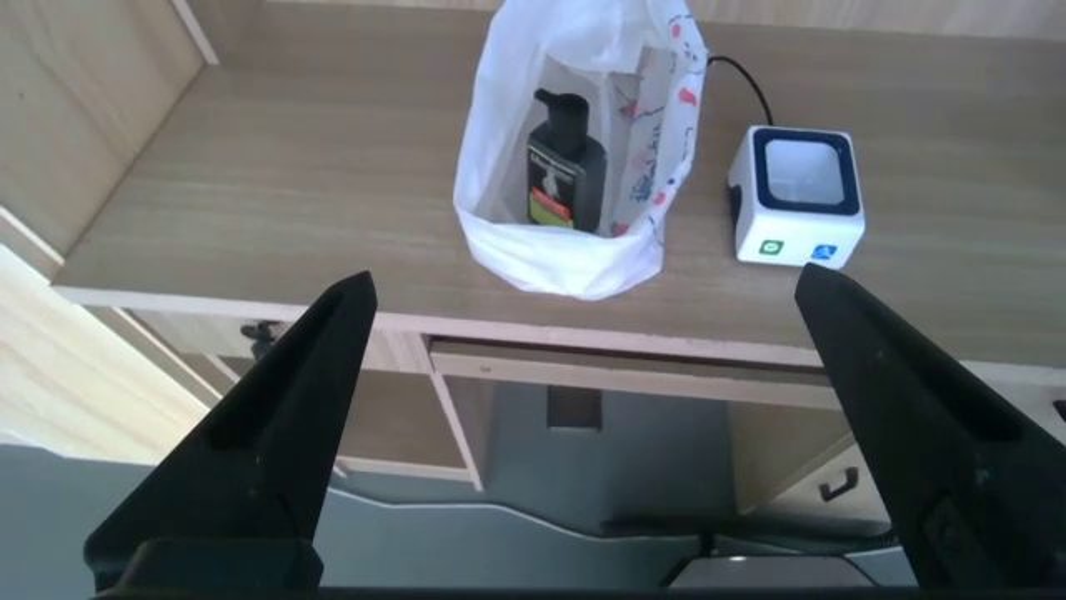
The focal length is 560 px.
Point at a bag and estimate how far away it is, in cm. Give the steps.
Location: (573, 250)
Opposite edges: (465, 125), (693, 159)
Span in the image = √((693 − 465)² + (159 − 125)²) = 231 px
Real span ≈ 17.3 cm
Depth = focal length × real span ÷ span in the image = 560 × 17.3 ÷ 231 = 41.9 cm
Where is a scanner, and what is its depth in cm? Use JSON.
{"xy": [801, 197], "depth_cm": 44.4}
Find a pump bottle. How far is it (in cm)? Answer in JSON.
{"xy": [563, 164], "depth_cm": 41.3}
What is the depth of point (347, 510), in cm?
103.9
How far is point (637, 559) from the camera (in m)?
0.984
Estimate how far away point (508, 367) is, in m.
0.553
